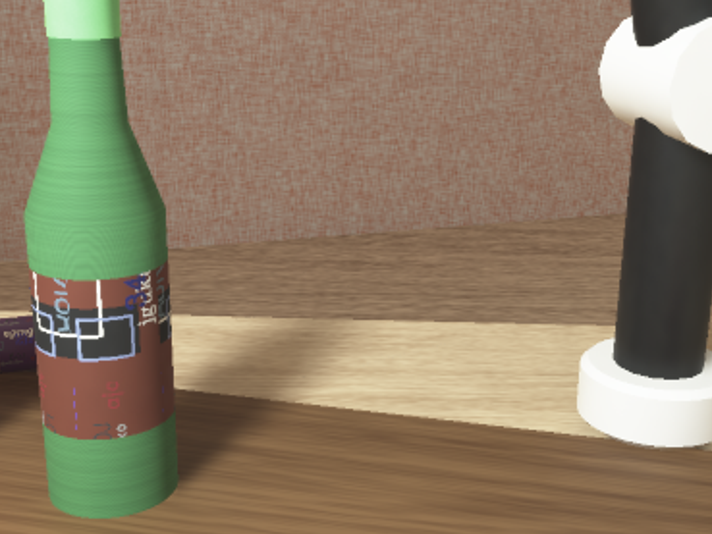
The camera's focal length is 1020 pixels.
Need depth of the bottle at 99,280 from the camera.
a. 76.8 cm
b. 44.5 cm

b. 44.5 cm

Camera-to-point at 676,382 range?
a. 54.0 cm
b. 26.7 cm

a. 54.0 cm

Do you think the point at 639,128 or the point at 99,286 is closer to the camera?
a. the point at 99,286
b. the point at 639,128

a. the point at 99,286

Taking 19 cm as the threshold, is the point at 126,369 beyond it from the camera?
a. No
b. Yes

b. Yes

